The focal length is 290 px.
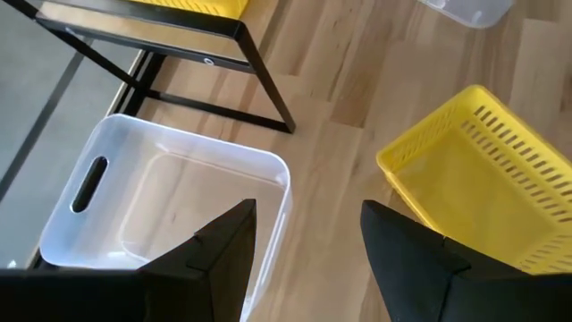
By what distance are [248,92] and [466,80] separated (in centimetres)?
24.3

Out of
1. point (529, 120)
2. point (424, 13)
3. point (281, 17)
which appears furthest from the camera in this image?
point (281, 17)

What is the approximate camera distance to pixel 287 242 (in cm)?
29.2

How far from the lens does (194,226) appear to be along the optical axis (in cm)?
31.4

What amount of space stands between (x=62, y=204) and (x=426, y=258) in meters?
0.303

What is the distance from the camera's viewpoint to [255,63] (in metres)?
0.185

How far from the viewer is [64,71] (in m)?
1.603

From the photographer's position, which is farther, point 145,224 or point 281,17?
point 281,17

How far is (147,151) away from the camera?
1.125ft

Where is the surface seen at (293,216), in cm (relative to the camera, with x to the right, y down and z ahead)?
(0.6, 5.4, 29.9)

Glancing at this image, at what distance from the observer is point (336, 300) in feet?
0.884

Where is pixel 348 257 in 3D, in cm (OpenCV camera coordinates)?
(5.8, 9.0, 27.9)

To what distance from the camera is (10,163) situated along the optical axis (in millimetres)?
1475

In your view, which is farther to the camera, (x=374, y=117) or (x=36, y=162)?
(x=36, y=162)

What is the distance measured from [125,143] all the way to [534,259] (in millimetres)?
404

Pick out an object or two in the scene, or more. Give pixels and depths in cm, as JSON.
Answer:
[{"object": "white basket", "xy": [134, 197], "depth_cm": 33.7}]

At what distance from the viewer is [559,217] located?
0.250 metres

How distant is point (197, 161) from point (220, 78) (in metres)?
0.111
